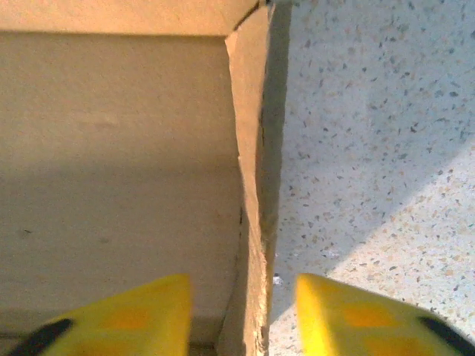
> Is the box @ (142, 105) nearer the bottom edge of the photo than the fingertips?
no
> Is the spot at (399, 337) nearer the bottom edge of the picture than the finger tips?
yes
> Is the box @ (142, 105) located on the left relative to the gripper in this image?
yes
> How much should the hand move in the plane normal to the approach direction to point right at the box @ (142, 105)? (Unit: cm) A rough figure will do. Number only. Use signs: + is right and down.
-4, -5
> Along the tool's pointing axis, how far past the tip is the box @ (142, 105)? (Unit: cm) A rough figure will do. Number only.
6
